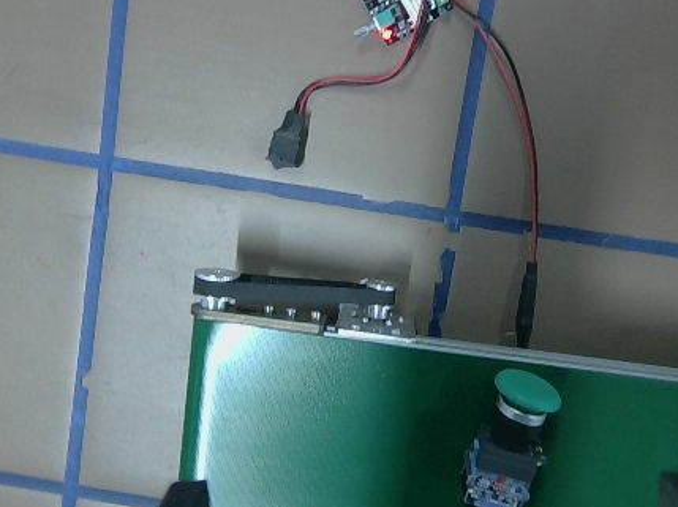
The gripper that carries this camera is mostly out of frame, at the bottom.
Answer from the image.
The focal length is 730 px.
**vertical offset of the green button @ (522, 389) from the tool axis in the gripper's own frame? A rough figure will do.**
Move the gripper 6 cm down.

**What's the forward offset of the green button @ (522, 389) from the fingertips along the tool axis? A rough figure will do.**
It's 25 cm.

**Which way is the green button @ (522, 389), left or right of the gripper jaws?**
Going by the photo, right.

